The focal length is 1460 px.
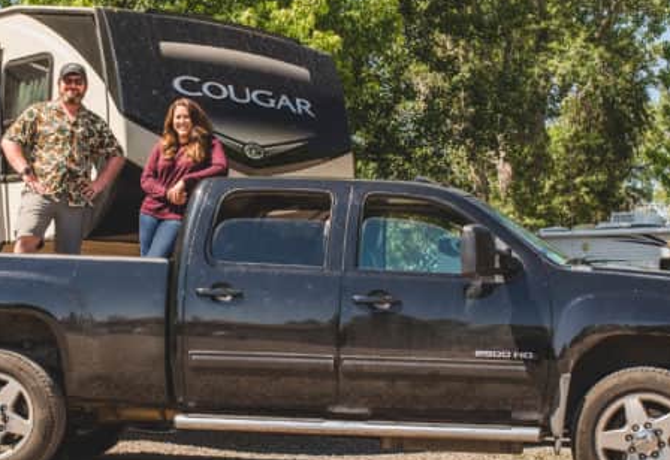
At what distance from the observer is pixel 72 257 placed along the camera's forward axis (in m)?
8.48

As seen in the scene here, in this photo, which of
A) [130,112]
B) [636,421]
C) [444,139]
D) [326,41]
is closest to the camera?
[636,421]

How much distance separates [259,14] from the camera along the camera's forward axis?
56.7 ft

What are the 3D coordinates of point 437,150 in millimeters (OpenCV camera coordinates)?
(1940, -1535, 28349)

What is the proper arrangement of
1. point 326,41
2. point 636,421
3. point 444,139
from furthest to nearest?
point 444,139 → point 326,41 → point 636,421

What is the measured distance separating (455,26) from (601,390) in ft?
72.1

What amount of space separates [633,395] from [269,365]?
1.97 meters

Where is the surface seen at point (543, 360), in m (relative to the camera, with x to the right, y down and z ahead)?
(1.13, 0.71, 8.19)

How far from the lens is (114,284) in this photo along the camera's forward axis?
27.5 feet

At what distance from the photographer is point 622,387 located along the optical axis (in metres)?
8.11

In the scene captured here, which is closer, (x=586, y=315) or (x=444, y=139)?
(x=586, y=315)

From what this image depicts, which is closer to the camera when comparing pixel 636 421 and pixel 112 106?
pixel 636 421

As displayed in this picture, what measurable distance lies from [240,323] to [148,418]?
83cm

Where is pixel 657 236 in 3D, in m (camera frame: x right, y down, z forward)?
(4.94, 0.10, 23.30)

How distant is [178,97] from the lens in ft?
35.2

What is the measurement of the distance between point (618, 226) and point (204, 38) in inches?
550

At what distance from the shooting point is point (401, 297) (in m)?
8.28

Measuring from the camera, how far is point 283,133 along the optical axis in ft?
37.8

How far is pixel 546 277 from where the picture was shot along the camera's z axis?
8.35 metres

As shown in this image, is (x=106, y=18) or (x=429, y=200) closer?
(x=429, y=200)

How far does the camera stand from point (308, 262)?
844 centimetres

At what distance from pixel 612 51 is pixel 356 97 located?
540 inches

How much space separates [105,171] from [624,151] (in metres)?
26.4
